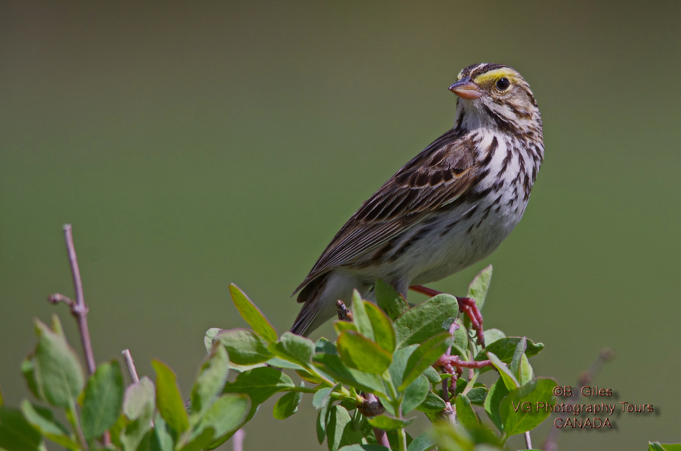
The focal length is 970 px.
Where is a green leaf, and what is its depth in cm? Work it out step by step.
Pixel: (56, 368)
Opposite edges: (39, 319), (68, 408)
Size in pixels = sqrt((68 - 39)**2 + (408 - 319)**2) = 94 px
Physical size ~ 3.2 cm
Depth = focal length * physical size / size in pixels = 970 * 3.2 / 94 = 33.0 cm
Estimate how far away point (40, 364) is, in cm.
33.1
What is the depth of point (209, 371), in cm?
34.2
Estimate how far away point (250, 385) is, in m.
0.385
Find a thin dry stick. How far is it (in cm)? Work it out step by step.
Pixel: (78, 308)
Opposite edges: (64, 226), (105, 443)
Size in pixels = sqrt((105 - 64)**2 + (443 - 226)**2) = 221 px
Physical size ~ 8.0 cm
Depth = focal length * physical size / size in pixels = 970 * 8.0 / 221 = 35.1 cm
